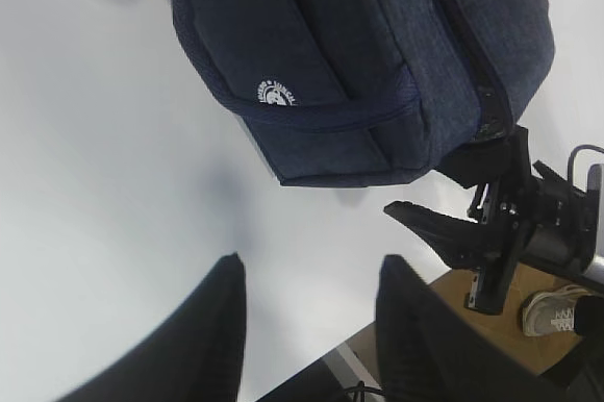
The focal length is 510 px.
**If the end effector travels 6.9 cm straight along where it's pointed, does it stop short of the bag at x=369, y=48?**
yes

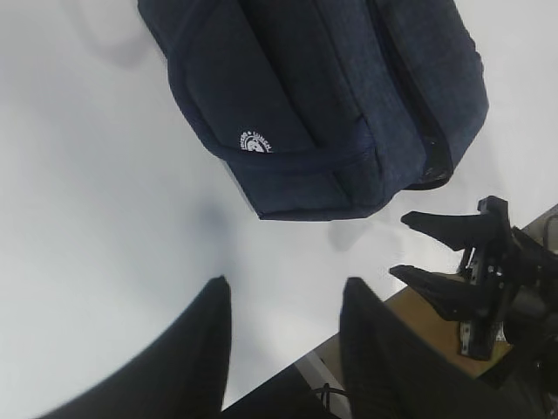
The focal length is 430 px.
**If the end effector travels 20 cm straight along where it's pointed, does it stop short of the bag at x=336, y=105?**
no

